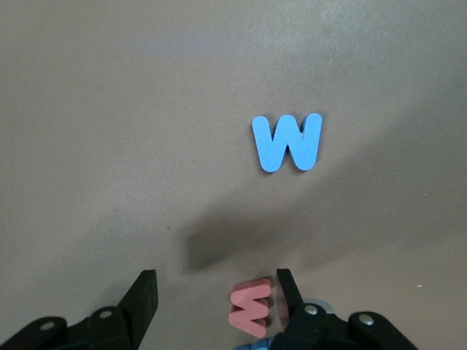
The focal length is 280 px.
[request] Distance from the end of the fingers to the coral letter, please. Give it in millimeters. Leave out the unit.
[reply] 32
